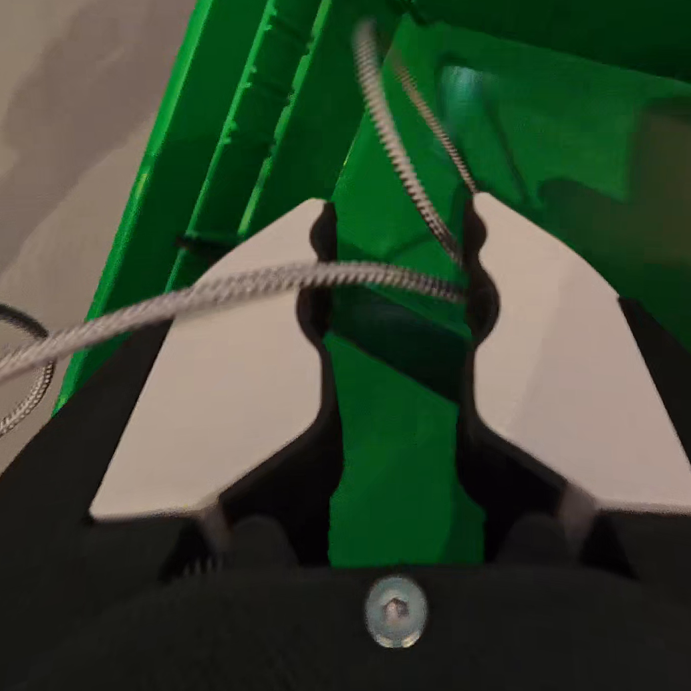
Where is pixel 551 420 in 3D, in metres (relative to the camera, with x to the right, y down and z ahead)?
(0.028, 0.010, 0.074)

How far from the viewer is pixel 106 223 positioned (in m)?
0.365

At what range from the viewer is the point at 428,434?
255mm

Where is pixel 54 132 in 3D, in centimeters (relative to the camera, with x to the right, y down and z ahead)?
(-20.7, -15.5, 38.6)

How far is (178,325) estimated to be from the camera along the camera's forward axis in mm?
94

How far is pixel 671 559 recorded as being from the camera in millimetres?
60

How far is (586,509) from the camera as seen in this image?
6.6 cm

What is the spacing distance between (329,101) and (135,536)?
0.209 metres

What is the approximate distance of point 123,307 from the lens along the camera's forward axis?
0.706 ft

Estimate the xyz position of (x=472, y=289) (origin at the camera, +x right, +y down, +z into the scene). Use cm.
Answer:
(2.6, -1.2, 10.5)

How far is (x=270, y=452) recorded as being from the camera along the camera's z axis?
74 mm

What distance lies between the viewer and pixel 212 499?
0.232ft

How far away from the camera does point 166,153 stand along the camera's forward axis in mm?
193

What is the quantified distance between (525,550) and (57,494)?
2.15 inches
